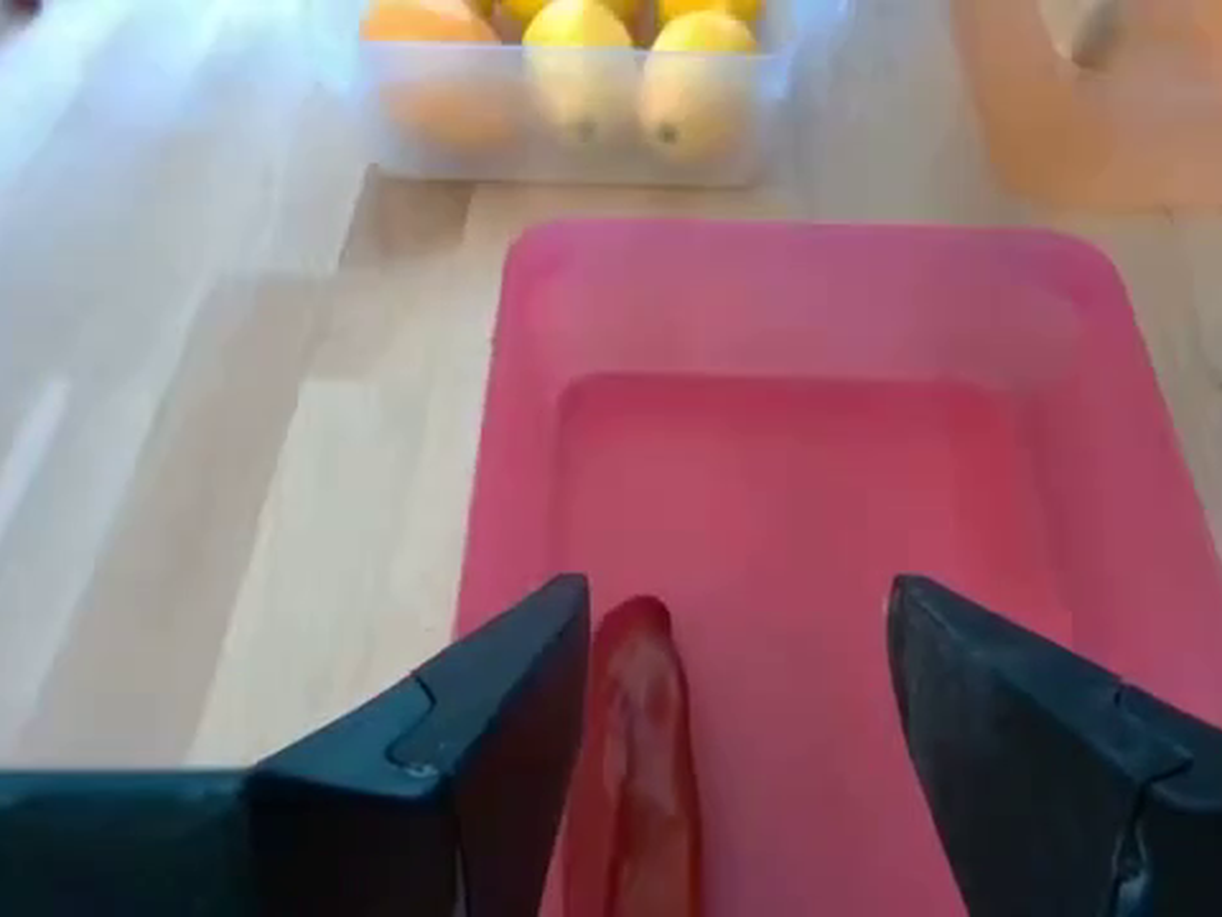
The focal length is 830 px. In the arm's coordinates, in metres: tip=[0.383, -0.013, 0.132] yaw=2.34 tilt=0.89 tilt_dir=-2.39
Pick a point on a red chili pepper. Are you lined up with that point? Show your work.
Red chili pepper: at (632, 841)
Going straight down, the gripper lands at: (702, 787)
Gap right in the image ~ -0.018 m
Gap up in the image ~ -0.014 m
Image right, in the arm's axes = (cos(yaw), sin(yaw)) = (cos(2.34), sin(2.34)) = (-0.696, 0.718)
Image up, in the arm's axes = (-sin(yaw), cos(yaw)) = (-0.718, -0.696)
Move = gap right * image right + gap up * image up = -0.018 * (-0.696, 0.718) + (-0.014) * (-0.718, -0.696) = (0.023, -0.003) m
New position = tip + move = (0.383, -0.013) + (0.023, -0.003) = (0.406, -0.016) m
Distance to move = sqrt(0.023**2 + (-0.003)**2) = 0.023 m
Lined up (within 0.02 m)? 0.023 >= 0.02, so no
